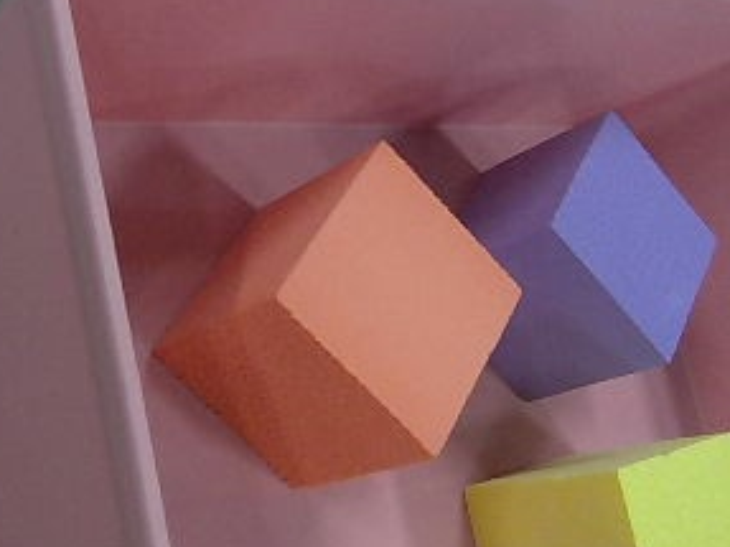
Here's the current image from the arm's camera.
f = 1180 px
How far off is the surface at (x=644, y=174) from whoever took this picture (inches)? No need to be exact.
about 15 in
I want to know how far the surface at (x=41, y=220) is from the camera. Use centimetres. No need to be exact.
about 23 cm
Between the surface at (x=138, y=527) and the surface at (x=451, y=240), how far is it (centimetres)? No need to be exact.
about 14 cm
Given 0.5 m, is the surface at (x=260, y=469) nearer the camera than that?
yes
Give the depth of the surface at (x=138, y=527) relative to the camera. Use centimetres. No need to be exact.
about 21 cm
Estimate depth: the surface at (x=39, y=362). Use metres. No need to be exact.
about 0.24 m
